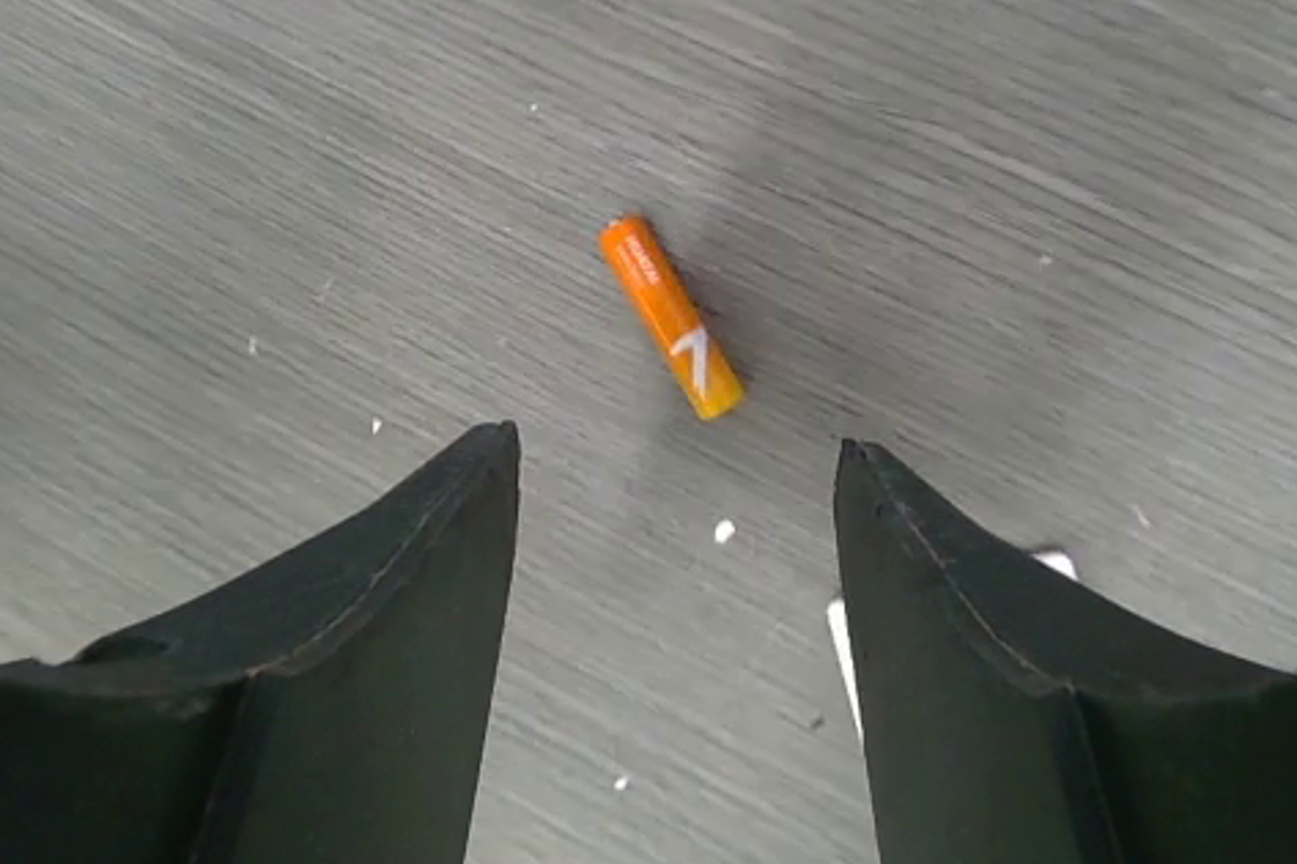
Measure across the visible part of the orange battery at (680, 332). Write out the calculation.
Real size: about 4.2 cm
Edges: (617, 224), (726, 411)
Size in pixels = sqrt((726 - 617)^2 + (411 - 224)^2) = 216 px
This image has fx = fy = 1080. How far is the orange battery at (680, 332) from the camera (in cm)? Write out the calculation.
Depth = focal length * real size / size in pixels = 1080 * 4.2 / 216 = 21.0 cm
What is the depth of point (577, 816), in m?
0.236
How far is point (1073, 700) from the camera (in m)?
0.059
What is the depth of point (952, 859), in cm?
8.3
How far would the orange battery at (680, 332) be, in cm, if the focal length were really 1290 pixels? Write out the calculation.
Depth = focal length * real size / size in pixels = 1290 * 4.2 / 216 = 25.1 cm
